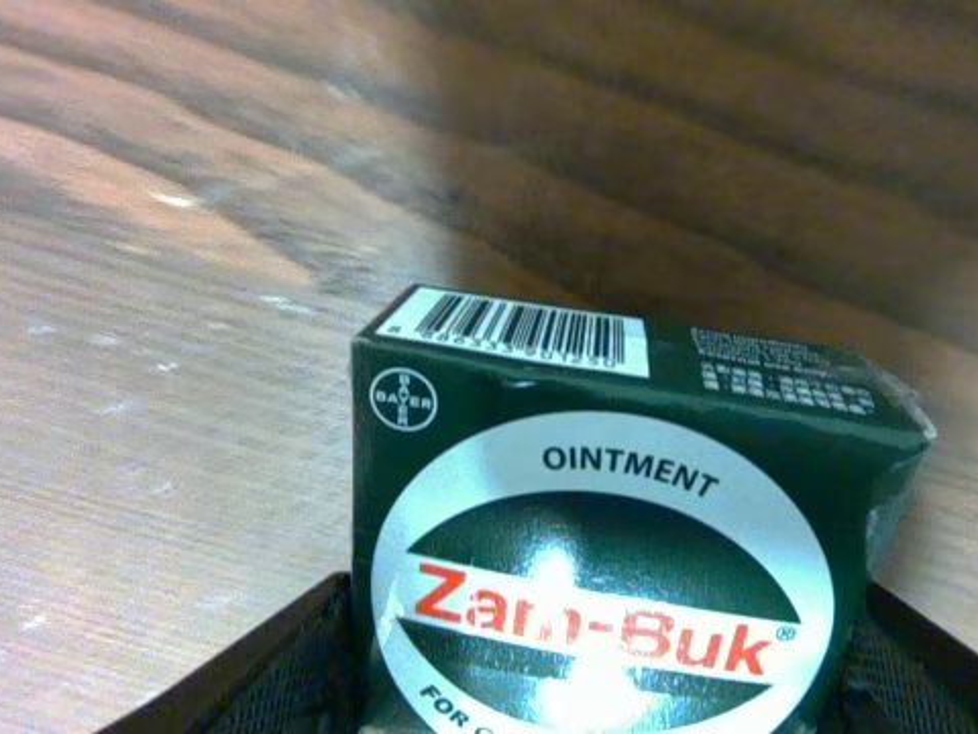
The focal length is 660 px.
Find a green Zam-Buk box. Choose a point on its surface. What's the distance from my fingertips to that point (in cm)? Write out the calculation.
Where the fingertips would meet: pixel (570, 603), depth ≈ 9.5 cm
Green Zam-Buk box: pixel (634, 476), depth ≈ 7.1 cm
Ahead = object depth - fingertip depth = 7.1 - 9.5 = -2.4 cm
Right of the fingertips ≈ 0.7 cm
Down from the fingertips ≈ -2.2 cm
Straight-line distance = sqrt(ahead^2 + right^2 + down^2) = sqrt((-2.4)^2 + 0.7^2 + (-2.2)^2) = 3.3 cm
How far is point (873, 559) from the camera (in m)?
0.07
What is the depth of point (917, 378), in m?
0.11
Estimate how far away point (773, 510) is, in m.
0.07
